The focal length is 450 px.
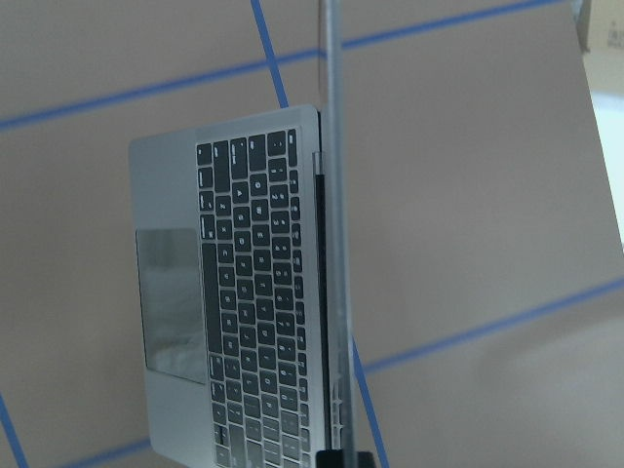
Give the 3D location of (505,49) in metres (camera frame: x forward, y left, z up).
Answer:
(0.547, -0.234, 0.226)

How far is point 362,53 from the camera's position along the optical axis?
0.52 m

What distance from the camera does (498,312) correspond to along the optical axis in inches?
21.56

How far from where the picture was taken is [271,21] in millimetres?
527

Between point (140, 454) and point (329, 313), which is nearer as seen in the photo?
point (329, 313)

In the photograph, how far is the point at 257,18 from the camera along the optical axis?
522mm

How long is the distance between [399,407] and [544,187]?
12.58 inches

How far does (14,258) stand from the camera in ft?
1.57

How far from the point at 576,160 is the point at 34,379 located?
0.68 metres

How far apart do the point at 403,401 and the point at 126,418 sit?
313 mm

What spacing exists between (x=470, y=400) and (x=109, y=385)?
0.41 m

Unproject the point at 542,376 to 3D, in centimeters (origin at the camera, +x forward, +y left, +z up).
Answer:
(55.7, -28.5, -17.4)

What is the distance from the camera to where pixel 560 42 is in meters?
0.56

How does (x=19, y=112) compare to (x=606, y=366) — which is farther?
(x=606, y=366)

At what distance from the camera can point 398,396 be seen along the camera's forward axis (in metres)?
0.53

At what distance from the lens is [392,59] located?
0.53 metres

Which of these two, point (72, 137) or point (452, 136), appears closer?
point (72, 137)

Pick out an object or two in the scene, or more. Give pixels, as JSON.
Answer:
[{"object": "keyboard", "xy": [254, 293]}]
